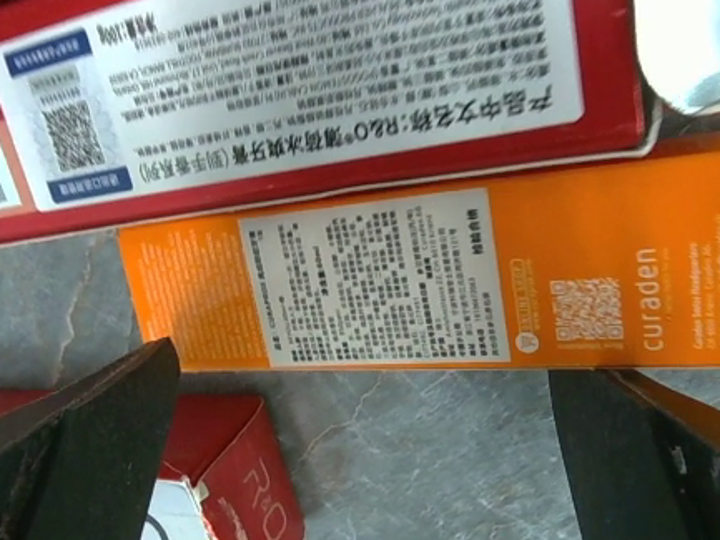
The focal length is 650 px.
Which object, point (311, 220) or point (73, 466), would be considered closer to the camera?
point (73, 466)

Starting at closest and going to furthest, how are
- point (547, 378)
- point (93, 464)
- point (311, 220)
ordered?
1. point (93, 464)
2. point (311, 220)
3. point (547, 378)

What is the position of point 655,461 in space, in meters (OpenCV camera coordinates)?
(0.043, 0.028, 0.093)

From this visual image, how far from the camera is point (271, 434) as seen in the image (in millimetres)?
195

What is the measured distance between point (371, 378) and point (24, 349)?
13.5 centimetres

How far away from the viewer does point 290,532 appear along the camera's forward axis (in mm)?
192

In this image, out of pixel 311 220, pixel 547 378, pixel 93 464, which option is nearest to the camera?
pixel 93 464

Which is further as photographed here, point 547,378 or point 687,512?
point 547,378

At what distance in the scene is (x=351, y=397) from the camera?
7.25 inches

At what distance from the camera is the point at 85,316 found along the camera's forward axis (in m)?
0.21

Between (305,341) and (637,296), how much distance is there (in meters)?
0.07

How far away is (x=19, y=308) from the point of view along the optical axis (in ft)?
0.74

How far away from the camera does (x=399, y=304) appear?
0.425 feet

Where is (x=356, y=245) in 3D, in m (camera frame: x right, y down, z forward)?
(-0.001, -0.005, 0.128)

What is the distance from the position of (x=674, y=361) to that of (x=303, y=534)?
13.2cm

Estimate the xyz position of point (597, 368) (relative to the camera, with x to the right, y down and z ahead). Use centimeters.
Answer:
(4.4, 1.8, 12.0)

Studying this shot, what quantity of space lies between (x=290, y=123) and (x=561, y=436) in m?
0.09

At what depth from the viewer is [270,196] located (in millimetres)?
126

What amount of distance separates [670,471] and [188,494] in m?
0.12

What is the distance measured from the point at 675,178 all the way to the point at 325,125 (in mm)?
59

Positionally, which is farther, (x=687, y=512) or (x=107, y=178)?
(x=107, y=178)

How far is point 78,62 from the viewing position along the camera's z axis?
0.13 m

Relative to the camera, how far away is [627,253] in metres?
0.11
